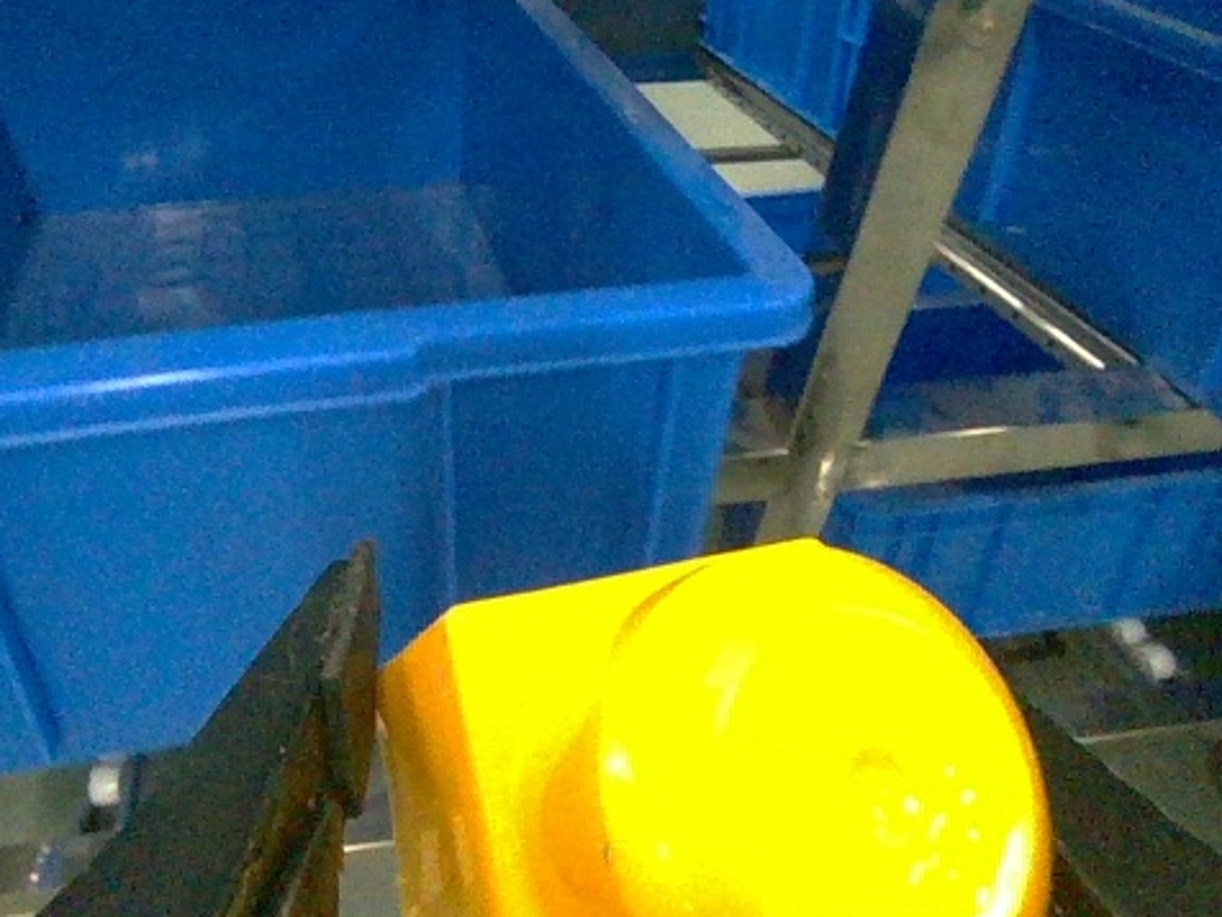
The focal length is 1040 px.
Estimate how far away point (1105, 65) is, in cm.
56.9
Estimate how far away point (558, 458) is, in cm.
31.1
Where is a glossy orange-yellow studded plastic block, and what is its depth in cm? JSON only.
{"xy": [740, 774], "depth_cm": 5.9}
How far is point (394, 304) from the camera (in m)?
0.629
